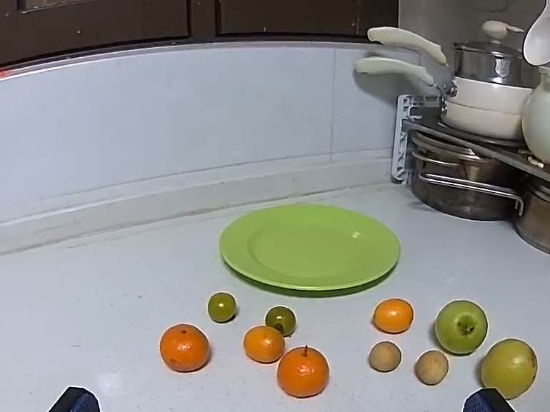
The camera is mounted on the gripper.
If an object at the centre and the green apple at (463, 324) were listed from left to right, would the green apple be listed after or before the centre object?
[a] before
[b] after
b
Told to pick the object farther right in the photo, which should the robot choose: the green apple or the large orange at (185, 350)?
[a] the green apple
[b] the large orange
a
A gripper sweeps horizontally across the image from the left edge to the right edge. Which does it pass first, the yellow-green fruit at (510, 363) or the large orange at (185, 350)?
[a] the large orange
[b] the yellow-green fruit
a
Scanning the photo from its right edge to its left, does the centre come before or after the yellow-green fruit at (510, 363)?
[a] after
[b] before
a
